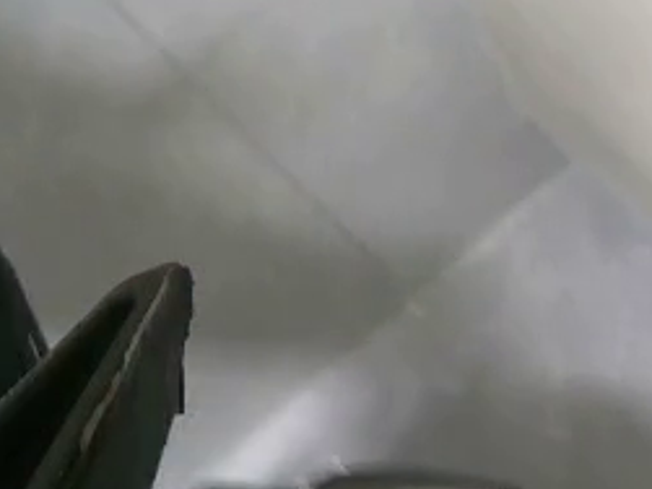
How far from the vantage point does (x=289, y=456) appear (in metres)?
0.933

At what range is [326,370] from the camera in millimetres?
929

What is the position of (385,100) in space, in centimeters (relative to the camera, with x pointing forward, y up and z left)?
(72.8, 12.1, -5.3)

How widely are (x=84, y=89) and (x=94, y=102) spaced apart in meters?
0.012

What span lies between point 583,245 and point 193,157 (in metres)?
0.377

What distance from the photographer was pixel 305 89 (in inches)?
27.30

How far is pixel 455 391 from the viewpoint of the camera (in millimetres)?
832

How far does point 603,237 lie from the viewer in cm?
80.1

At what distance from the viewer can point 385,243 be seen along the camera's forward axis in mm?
839

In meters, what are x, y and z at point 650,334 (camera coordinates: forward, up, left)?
(0.730, -0.080, -0.294)

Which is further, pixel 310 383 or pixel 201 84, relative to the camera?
pixel 310 383

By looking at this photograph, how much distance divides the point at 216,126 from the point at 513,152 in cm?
29.4

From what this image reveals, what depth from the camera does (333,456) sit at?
89.3 cm

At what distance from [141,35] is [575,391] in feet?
1.540

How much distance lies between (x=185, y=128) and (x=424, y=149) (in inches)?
8.59

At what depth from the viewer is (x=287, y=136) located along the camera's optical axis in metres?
0.721

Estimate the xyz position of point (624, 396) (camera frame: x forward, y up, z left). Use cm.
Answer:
(72.2, -13.6, -26.7)

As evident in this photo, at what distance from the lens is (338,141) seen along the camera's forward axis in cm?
74.4

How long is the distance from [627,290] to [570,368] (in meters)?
0.091
